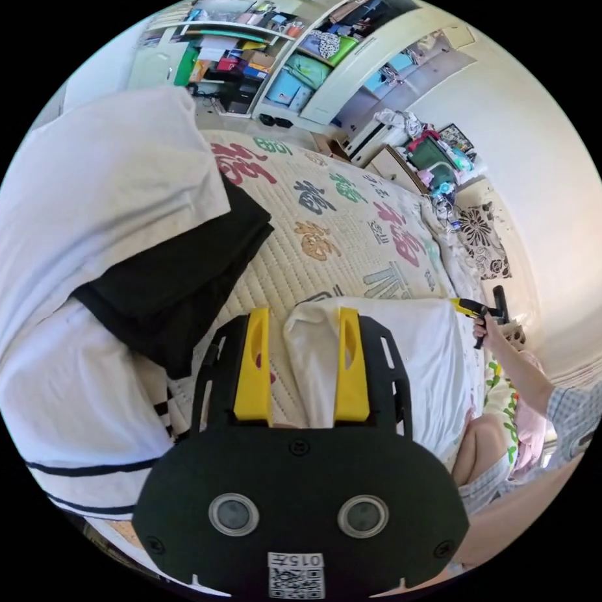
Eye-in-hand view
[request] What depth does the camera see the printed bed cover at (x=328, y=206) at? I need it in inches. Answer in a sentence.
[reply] As far as I can tell, the printed bed cover at (x=328, y=206) is 13.0 inches from the camera.
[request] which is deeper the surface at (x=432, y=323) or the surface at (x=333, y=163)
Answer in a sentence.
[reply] Given the surface at (x=432, y=323) and the surface at (x=333, y=163), the farther one from the lens is the surface at (x=333, y=163).
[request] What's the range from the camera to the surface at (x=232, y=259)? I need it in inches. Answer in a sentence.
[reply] The z-distance from the camera to the surface at (x=232, y=259) is 6.3 inches.
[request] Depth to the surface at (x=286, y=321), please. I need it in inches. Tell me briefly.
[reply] The surface at (x=286, y=321) sits 8.1 inches from the camera.
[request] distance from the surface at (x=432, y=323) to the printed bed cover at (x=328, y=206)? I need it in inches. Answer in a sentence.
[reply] The 3D distance between the surface at (x=432, y=323) and the printed bed cover at (x=328, y=206) comes to 14.7 inches.
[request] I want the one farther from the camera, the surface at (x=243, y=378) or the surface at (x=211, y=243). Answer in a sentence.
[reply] Between the surface at (x=243, y=378) and the surface at (x=211, y=243), the more distant from the lens is the surface at (x=211, y=243).
